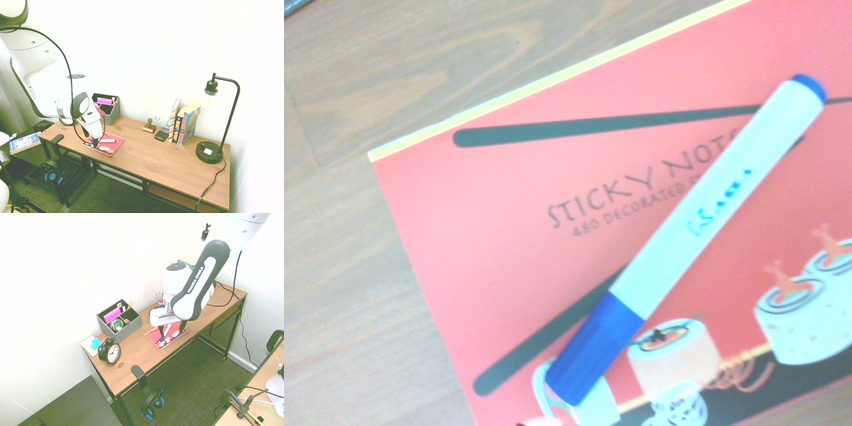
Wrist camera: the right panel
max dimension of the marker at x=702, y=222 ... 13.1 cm.
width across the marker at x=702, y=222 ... 1.5 cm.
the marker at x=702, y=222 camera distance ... 17.2 cm.
